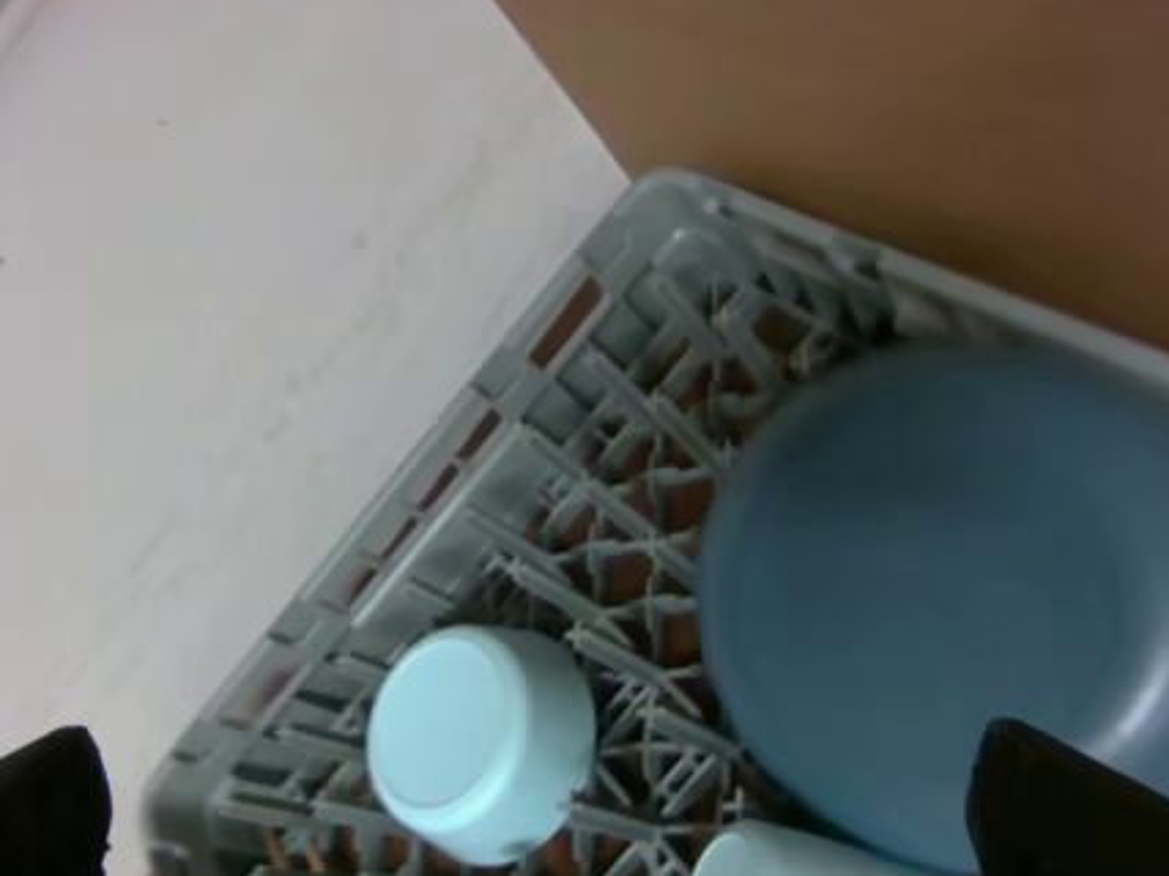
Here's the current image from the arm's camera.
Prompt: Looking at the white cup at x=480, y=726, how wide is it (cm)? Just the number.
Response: 11.1

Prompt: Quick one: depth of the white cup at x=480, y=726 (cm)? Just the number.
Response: 40.5

